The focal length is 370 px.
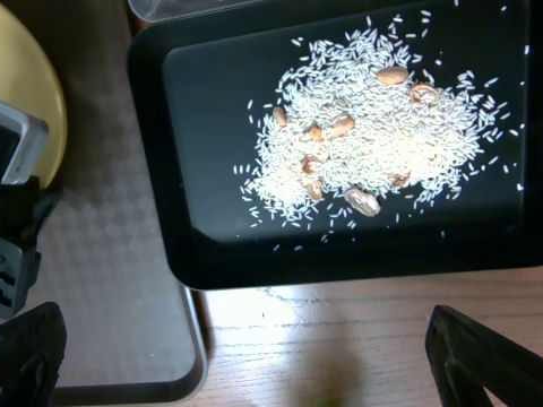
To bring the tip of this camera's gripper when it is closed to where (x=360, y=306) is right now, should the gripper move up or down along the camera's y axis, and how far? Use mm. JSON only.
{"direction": "down", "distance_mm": 52}

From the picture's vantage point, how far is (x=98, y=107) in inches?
10.92

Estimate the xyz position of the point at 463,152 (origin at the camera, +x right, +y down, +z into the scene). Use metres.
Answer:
(0.135, -0.036, 0.270)

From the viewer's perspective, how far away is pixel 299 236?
0.296 metres

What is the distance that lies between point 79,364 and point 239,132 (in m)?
0.275

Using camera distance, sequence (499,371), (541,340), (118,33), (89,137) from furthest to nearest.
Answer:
(541,340) > (89,137) > (118,33) > (499,371)

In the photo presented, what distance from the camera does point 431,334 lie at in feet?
0.322

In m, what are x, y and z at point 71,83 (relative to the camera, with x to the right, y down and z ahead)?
(-0.156, -0.094, 0.273)

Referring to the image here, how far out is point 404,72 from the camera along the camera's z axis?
0.846 ft

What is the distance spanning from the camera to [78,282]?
12.56 inches

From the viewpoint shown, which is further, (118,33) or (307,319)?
(307,319)

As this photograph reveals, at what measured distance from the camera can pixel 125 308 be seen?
1.060ft

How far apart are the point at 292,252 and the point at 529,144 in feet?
0.600

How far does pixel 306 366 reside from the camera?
1.088ft

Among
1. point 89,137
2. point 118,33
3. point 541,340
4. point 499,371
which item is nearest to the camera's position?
point 499,371

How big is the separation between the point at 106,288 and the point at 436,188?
28.5cm

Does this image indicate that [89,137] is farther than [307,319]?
No

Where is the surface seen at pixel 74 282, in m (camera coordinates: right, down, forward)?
(-0.180, 0.072, 0.319)

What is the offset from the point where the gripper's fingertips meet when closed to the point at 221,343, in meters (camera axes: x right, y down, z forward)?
(-0.038, 0.092, 0.236)

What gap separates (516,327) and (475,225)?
0.313ft

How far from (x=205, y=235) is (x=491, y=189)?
0.218 meters

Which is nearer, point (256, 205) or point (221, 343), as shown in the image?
point (256, 205)

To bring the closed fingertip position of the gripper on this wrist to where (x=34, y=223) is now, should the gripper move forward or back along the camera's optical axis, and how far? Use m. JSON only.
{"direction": "forward", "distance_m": 0.123}

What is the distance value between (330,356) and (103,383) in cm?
22.2

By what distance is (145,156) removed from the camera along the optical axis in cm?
25.6

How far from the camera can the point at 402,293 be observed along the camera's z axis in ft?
1.007

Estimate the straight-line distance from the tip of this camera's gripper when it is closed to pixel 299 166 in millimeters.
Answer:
197
